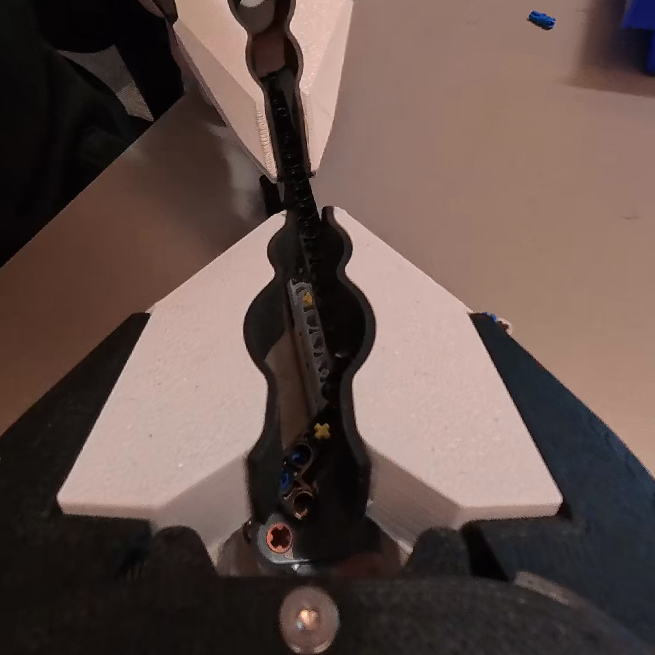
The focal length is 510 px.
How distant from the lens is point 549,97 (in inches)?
9.81

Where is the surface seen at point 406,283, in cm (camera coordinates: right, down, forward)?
(1.6, -1.0, 10.2)

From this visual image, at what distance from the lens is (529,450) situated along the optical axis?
0.07 meters

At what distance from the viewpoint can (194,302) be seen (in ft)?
0.32

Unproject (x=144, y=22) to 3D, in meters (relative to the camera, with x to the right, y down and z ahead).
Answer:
(-0.124, -0.208, 0.317)

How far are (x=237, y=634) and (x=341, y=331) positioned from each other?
6.6 cm

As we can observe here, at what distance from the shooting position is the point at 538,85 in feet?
0.83

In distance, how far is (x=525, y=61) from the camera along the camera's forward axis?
0.26 meters

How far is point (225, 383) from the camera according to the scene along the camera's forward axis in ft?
0.27

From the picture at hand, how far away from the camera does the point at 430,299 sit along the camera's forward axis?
9.9 cm

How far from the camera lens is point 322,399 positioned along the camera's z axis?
4.93 inches

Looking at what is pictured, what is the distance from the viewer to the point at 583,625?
0.06 m

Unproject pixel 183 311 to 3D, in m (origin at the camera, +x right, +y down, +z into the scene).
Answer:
(-0.027, -0.004, 0.094)
